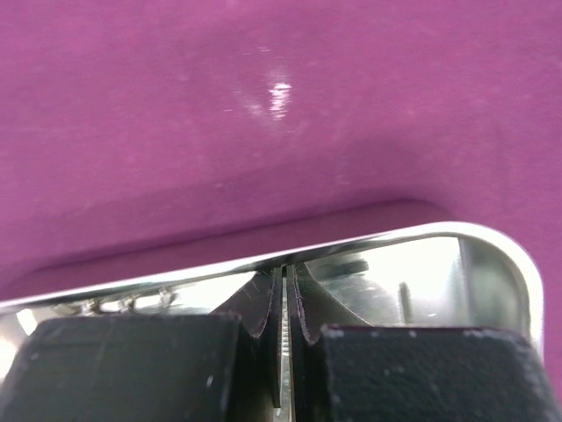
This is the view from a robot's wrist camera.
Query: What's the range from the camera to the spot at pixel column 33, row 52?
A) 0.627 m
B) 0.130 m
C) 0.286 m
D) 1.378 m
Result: B
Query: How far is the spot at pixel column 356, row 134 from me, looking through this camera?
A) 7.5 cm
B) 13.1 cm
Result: B
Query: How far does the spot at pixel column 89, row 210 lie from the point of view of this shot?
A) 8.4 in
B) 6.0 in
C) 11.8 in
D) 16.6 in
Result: B
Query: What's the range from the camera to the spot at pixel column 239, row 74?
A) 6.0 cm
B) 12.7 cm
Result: B
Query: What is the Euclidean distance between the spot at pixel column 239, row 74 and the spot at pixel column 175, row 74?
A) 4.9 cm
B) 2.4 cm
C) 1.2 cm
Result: B
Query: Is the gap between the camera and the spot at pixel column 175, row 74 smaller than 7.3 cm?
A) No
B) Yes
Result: A
